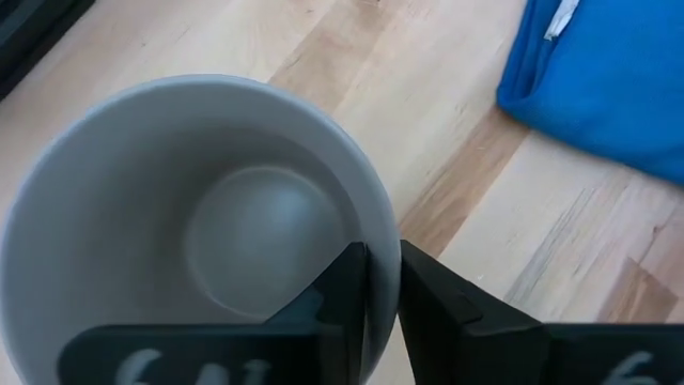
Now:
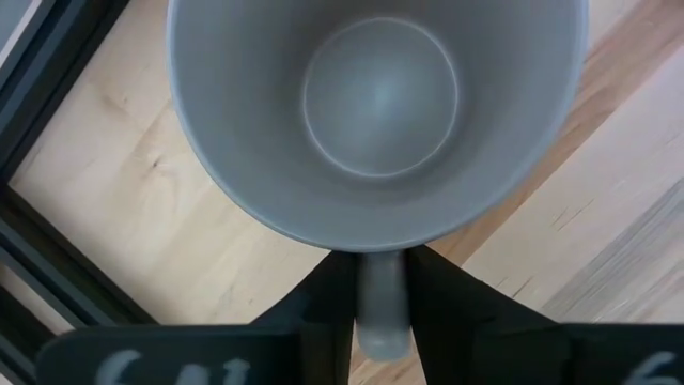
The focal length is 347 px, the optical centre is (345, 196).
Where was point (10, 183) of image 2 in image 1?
out of view
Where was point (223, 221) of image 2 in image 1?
hidden
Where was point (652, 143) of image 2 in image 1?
[497, 244]
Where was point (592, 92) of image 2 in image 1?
[447, 203]
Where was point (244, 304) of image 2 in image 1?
out of view
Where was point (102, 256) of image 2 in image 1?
out of view
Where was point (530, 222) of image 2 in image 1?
hidden
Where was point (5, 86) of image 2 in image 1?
out of view
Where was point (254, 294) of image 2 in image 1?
out of view
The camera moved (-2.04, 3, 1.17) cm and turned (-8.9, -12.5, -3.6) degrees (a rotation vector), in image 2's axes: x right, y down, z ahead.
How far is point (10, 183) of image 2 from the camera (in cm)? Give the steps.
Match in image 1: out of view, so can't triangulate
Depth by eye: about 20.7 cm
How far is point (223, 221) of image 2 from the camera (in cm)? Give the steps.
Match in image 1: hidden, so can't triangulate
Depth by eye: about 19.3 cm
